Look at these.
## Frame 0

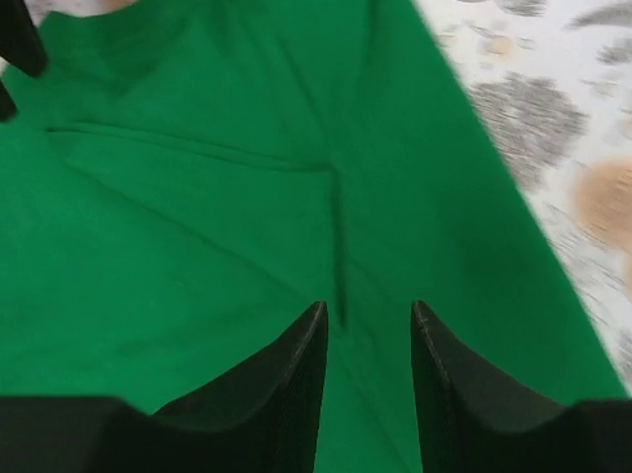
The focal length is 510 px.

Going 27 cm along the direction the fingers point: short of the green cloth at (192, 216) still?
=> no
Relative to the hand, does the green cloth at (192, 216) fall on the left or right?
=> left
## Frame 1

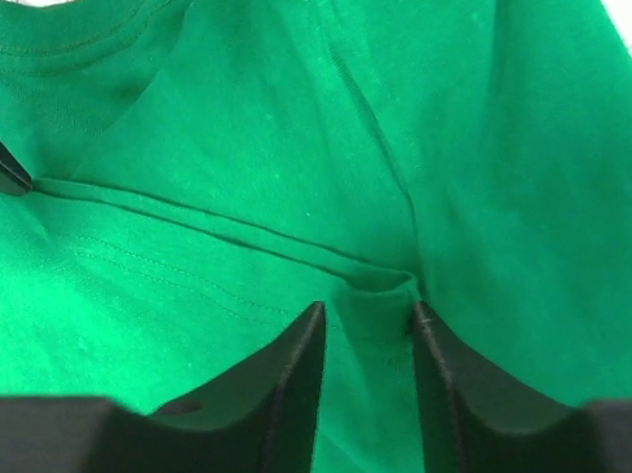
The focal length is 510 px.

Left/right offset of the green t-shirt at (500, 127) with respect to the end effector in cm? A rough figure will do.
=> 4 cm to the right
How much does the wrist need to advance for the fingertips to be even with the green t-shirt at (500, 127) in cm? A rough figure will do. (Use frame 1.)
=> 4 cm
